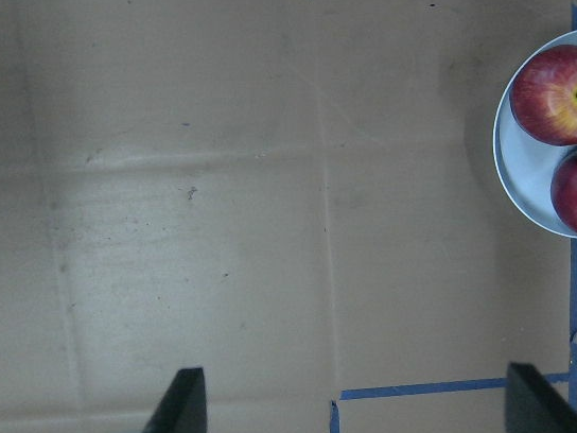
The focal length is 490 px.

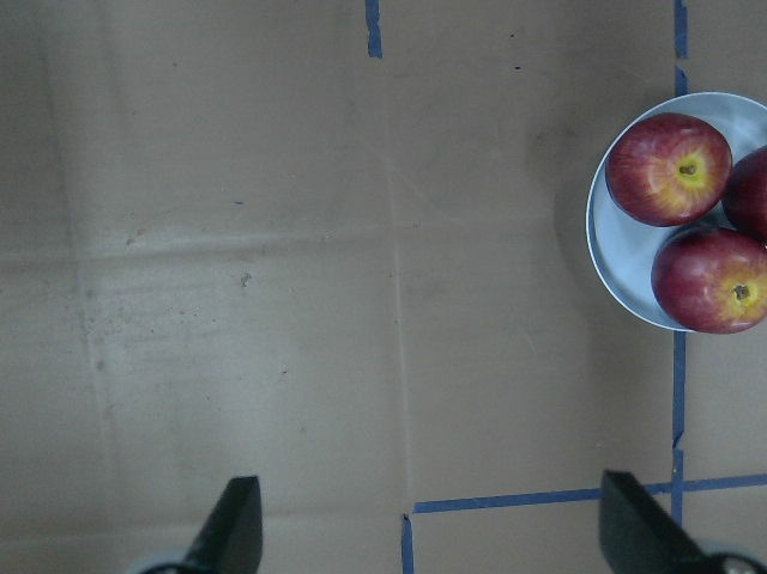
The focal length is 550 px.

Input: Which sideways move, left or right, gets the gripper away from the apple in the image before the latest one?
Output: left
